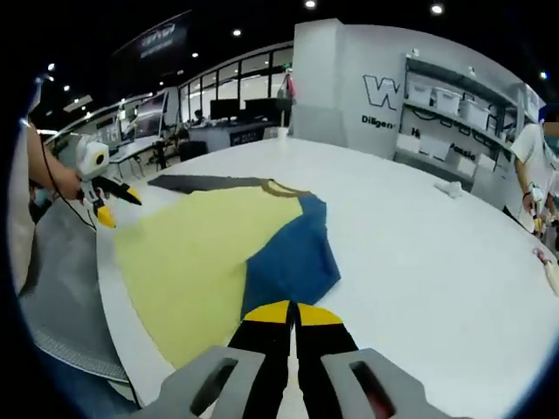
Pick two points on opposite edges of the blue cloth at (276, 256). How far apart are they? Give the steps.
Real size ≈ 12.5 cm
Endpoints: (247, 262), (328, 246)
Apparent size = √((328 − 247)² + (262 − 246)²) = 83 px
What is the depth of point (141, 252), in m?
0.263
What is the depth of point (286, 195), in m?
0.445
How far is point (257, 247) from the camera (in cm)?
29.5
